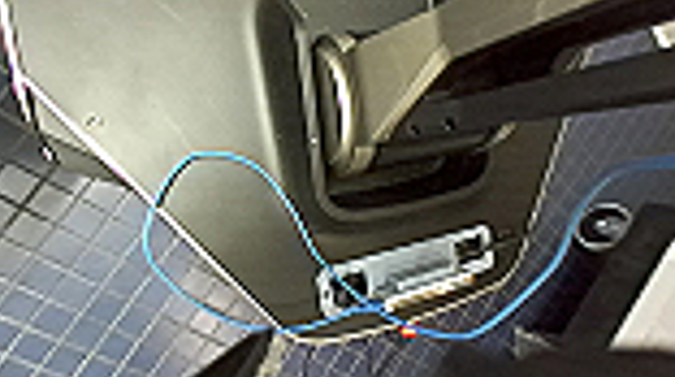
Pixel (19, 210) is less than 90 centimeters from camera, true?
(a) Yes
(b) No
a
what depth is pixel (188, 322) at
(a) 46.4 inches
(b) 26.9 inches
b
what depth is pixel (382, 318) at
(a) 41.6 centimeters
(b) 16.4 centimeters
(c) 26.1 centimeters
a
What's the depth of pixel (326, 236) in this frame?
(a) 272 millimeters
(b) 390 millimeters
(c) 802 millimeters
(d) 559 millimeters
b
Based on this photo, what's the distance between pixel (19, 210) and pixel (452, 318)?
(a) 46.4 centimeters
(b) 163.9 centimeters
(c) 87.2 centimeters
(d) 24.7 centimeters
c
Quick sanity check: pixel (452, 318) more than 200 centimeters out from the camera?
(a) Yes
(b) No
b
